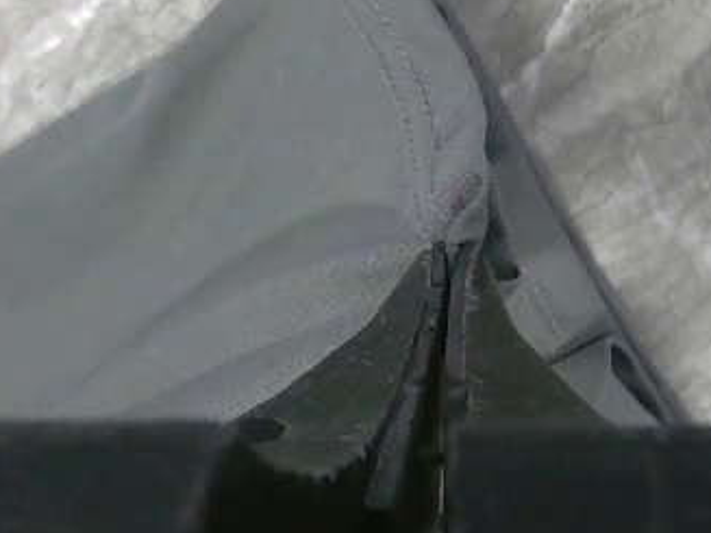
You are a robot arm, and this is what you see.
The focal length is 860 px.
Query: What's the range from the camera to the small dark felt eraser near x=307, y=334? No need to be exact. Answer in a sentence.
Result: I don't see any small dark felt eraser in this image.
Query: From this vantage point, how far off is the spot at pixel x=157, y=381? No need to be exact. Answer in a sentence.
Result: The distance from the camera to the spot at pixel x=157, y=381 is 0.26 m.
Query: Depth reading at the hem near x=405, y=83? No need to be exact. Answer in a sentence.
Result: Looking through the camera, the hem near x=405, y=83 is about 0.22 m away.
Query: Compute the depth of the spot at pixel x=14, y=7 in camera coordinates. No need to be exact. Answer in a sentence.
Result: The spot at pixel x=14, y=7 sits 0.24 m from the camera.
